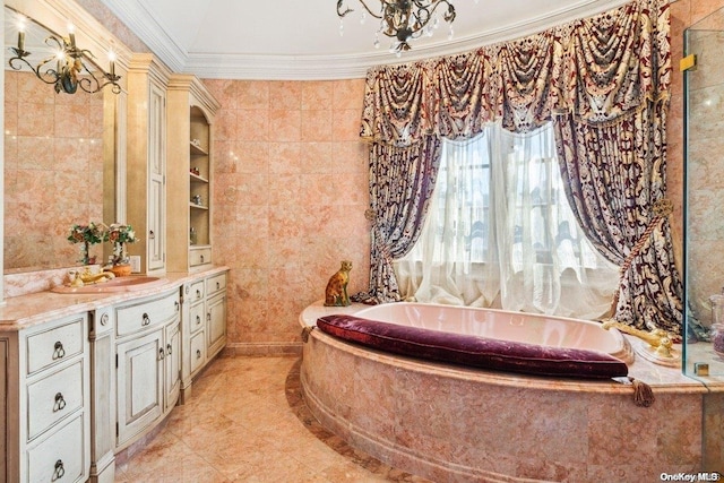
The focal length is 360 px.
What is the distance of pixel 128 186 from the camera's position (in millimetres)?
2598

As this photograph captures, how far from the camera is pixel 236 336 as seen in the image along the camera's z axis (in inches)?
143

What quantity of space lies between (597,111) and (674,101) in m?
0.44

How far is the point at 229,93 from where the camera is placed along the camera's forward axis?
3.62 m

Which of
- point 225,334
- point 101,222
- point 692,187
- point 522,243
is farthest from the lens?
point 225,334

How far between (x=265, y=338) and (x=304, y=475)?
6.41ft

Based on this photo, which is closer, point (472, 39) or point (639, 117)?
point (639, 117)

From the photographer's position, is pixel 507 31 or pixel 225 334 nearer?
pixel 507 31

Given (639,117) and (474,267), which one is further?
(474,267)

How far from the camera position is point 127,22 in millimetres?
2660

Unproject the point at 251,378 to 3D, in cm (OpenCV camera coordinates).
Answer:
(-93, 116, 304)

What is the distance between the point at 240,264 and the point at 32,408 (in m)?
2.36

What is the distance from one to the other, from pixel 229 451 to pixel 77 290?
1186mm

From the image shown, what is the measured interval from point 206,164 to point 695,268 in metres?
3.80

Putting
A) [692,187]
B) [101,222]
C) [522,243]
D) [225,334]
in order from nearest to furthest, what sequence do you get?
1. [692,187]
2. [101,222]
3. [522,243]
4. [225,334]

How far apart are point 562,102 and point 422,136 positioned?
1.11 metres

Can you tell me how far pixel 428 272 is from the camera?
130 inches

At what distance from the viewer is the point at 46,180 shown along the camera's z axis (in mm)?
1959

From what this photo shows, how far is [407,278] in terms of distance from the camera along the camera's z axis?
3420mm

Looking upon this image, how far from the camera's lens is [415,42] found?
3.29 metres

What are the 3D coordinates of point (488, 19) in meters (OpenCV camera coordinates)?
(1.06, -1.87, 3.03)

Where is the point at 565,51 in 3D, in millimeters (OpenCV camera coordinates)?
(1510, -1413, 2678)

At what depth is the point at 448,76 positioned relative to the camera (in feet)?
10.3
